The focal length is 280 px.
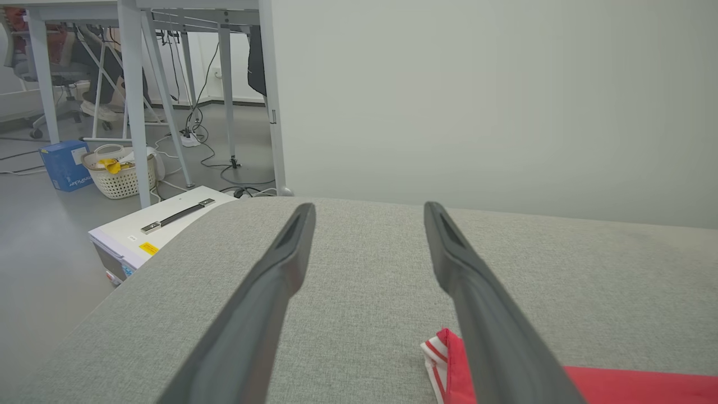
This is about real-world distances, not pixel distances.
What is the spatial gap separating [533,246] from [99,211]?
4.734 feet

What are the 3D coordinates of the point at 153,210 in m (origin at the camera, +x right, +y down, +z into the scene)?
(-0.582, 0.049, 0.764)

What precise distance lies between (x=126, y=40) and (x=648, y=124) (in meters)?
1.28

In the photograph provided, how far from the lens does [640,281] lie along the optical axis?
0.31m

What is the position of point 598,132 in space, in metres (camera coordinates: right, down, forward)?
(0.478, -0.120, 0.528)

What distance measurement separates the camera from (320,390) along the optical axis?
200 mm

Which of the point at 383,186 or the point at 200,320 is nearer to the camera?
the point at 200,320

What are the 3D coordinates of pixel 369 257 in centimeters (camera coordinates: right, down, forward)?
(1.3, 7.7, 32.8)

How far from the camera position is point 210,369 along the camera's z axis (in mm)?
54

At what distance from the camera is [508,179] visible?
1.925ft

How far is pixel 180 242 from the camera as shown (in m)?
0.37

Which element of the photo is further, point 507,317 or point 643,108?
point 643,108

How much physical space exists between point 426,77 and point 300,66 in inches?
9.25

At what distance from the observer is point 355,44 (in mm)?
488

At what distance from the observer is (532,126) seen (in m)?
0.53

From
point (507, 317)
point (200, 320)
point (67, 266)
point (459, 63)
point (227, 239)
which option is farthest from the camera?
point (67, 266)

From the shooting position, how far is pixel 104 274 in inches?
30.35

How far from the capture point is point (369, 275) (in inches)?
11.90

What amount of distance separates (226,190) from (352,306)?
3.904 ft

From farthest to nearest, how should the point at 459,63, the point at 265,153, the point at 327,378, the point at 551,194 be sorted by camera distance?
the point at 265,153 → the point at 551,194 → the point at 459,63 → the point at 327,378

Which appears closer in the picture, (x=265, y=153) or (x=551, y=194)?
(x=551, y=194)

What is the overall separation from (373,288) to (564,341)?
0.17 meters

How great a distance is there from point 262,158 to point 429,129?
4.326 ft
